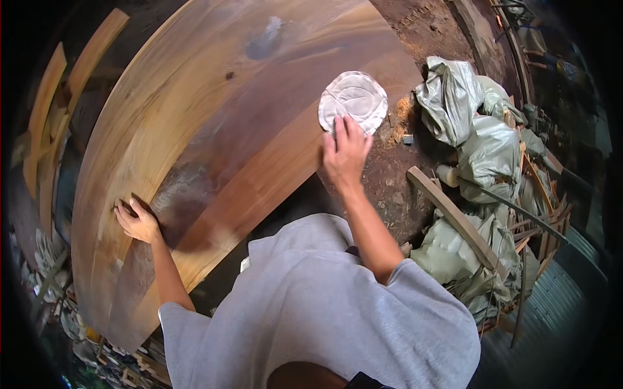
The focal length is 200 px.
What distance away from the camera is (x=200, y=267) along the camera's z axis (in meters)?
0.504

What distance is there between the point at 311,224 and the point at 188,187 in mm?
345

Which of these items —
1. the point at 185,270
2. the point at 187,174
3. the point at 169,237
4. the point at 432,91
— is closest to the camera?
the point at 187,174

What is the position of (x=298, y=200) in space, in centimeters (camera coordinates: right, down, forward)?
(-5.1, -1.0, 65.4)

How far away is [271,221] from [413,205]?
1.495 metres

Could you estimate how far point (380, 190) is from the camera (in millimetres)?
1546

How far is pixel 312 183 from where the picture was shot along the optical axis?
2.129ft

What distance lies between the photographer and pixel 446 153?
1.462 m

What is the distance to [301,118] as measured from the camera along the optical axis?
39.8cm

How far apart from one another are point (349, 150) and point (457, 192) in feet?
5.680

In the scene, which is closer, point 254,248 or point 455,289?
point 254,248

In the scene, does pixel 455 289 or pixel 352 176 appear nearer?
pixel 352 176

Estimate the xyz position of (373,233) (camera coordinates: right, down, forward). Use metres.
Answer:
(0.122, 0.062, 0.393)

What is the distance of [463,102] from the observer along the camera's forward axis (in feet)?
3.406

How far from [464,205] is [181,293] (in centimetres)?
216.5

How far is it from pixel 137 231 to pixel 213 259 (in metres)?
0.239

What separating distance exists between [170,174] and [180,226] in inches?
5.61

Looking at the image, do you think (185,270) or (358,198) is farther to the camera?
(185,270)

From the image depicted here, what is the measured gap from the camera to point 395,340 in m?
0.175

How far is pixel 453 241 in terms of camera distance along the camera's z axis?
1151mm

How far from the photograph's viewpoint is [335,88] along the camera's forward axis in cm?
38.1

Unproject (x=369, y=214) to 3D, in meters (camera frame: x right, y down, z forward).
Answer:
(0.115, 0.022, 0.403)

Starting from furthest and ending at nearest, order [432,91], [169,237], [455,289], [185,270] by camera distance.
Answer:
1. [455,289]
2. [432,91]
3. [185,270]
4. [169,237]
